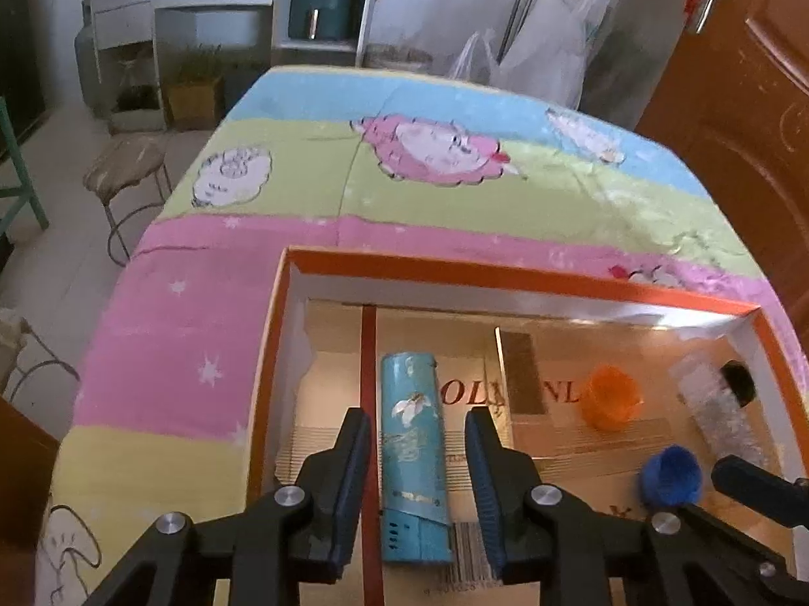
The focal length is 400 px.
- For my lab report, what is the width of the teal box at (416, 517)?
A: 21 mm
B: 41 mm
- A
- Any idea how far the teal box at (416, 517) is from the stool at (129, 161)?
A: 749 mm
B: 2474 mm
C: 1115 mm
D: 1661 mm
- C
